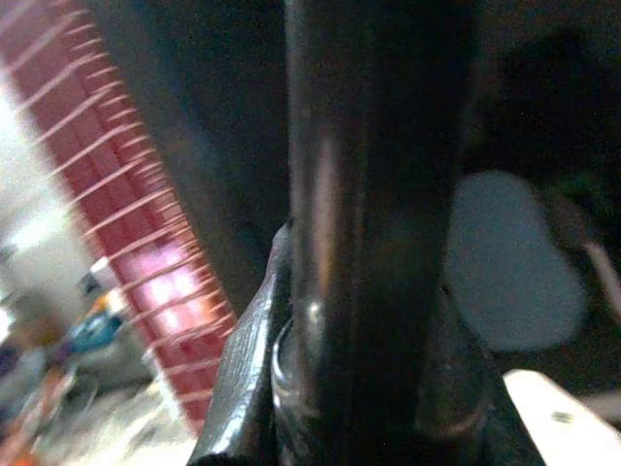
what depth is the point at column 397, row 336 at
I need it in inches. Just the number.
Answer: 2.6
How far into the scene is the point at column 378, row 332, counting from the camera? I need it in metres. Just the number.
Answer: 0.065
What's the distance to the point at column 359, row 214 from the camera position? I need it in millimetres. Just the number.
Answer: 61
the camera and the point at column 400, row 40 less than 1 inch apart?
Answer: no
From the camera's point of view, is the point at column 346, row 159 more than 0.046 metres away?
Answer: yes
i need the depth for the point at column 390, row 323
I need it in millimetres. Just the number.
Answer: 65
